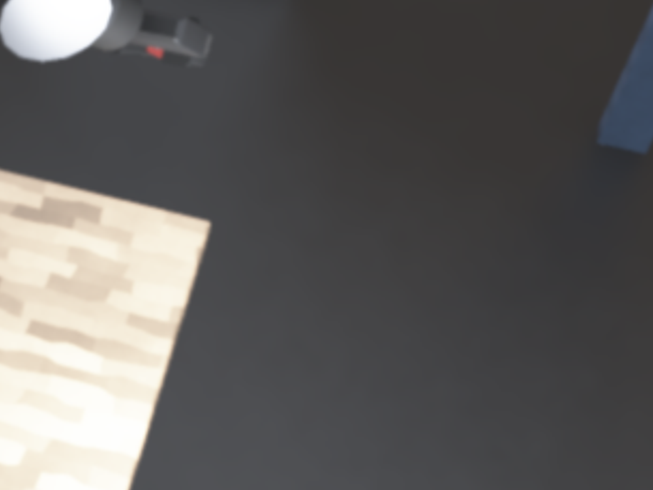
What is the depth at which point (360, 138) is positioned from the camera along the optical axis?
8.996ft

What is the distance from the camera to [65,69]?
2731 mm

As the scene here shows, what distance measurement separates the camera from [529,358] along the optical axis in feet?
8.106

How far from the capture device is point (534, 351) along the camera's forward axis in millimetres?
2481

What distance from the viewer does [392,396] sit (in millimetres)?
2370

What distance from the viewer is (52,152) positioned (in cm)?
258.5

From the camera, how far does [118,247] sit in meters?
1.474
